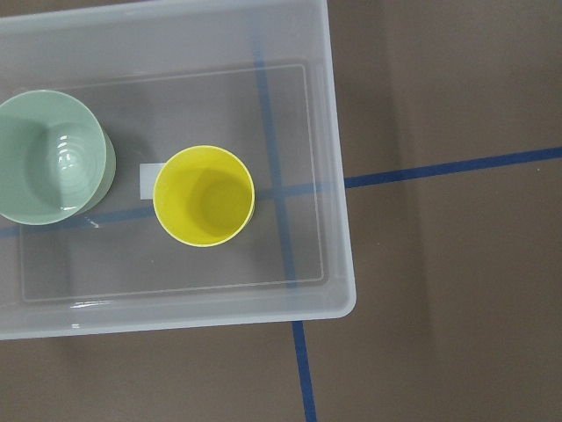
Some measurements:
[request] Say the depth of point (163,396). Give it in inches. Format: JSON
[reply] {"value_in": 14.9}
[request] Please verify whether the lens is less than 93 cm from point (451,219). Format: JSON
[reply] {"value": true}
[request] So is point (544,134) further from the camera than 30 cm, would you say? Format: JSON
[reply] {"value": true}
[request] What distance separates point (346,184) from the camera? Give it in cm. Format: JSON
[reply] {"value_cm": 38.2}
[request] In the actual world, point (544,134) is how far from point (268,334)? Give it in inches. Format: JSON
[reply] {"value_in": 12.4}
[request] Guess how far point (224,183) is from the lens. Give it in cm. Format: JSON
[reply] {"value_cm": 38.4}
